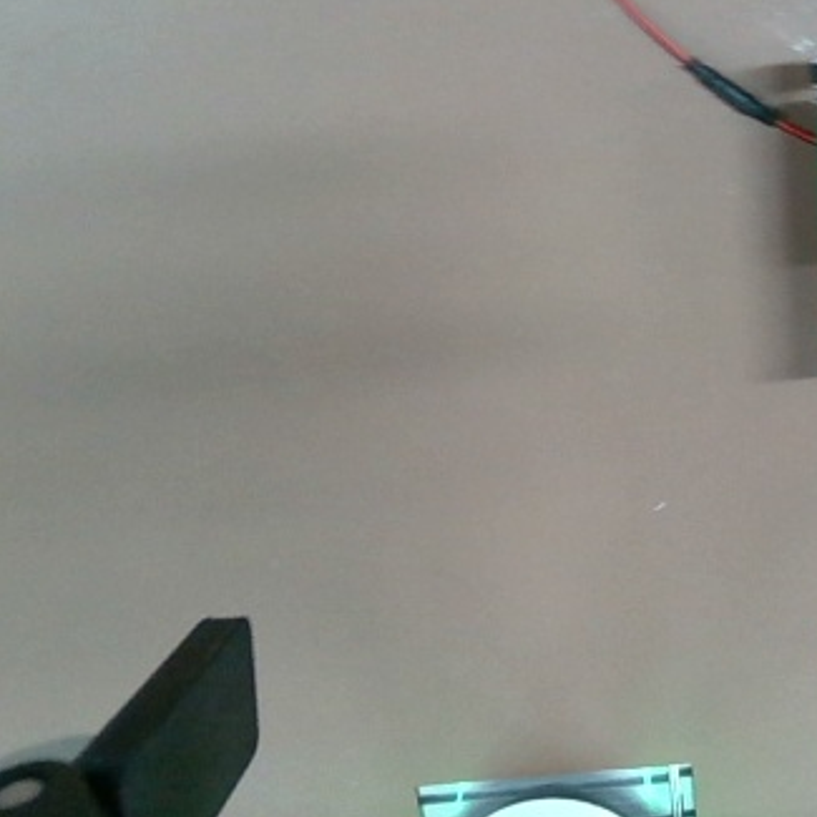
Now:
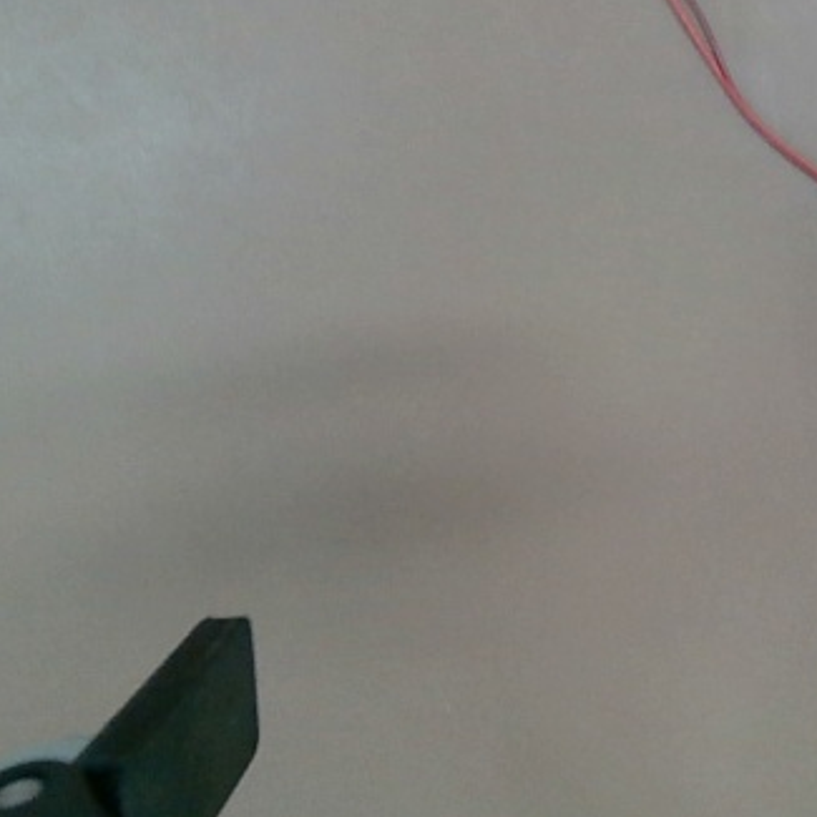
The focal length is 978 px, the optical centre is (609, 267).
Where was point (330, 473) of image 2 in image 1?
[148, 330]
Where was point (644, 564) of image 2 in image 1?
[475, 437]
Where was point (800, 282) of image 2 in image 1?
[649, 163]
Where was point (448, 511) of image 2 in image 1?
[273, 375]
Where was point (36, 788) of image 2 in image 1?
on the gripper
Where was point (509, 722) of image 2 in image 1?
[334, 582]
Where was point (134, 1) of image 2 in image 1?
out of view
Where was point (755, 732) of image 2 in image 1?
[577, 600]
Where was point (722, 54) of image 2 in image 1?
out of view
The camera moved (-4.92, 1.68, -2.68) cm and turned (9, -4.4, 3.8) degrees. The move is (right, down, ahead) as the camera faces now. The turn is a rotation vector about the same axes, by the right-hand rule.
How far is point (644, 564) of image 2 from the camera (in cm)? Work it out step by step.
Same point in image 1: (475, 437)
Lens distortion: small
Without the rotation = (475, 437) rotated by (-9, 4.4, -3.8) degrees = (564, 606)
Disparity in x = 564 - 644 = -80 px
Pixels from centre = 564 - 609 = -45 px
Depth = (focal length * move right - pixels from centre * move ahead) / disparity = (978 * (-4.92) - (-45) * (-2.68)) / (-80) = (-4811.76 - 120.6) / (-80) = -4932.36 / (-80) = 61.7 cm
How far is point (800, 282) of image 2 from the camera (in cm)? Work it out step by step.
Same point in image 1: (649, 163)
Lens distortion: small
Without the rotation = (649, 163) rotated by (-9, 4.4, -3.8) degrees = (722, 312)
Disparity in x = 722 - 800 = -78 px
Pixels from centre = 722 - 609 = 113 px
Depth = (focal length * move right - pixels from centre * move ahead) / disparity = (978 * (-4.92) - 113 * (-2.68)) / (-78) = (-4811.76 - (-302.84)) / (-78) = -4508.92 / (-78) = 57.8 cm
